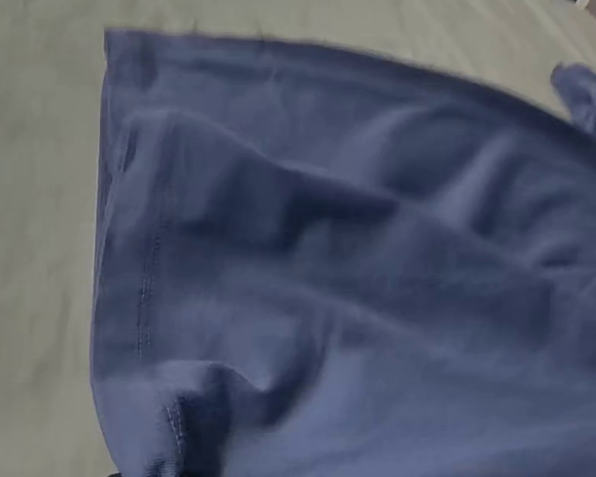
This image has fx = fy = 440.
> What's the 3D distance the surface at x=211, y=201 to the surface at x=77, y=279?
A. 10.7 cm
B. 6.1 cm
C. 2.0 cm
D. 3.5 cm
B.
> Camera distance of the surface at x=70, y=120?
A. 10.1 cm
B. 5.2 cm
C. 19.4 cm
C.
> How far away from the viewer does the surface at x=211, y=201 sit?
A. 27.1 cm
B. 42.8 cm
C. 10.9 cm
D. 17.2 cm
D.
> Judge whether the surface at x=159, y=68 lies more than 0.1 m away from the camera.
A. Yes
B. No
A.
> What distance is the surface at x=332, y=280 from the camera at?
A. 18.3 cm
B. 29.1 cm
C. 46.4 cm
A.
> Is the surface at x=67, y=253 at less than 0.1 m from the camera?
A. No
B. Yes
A.
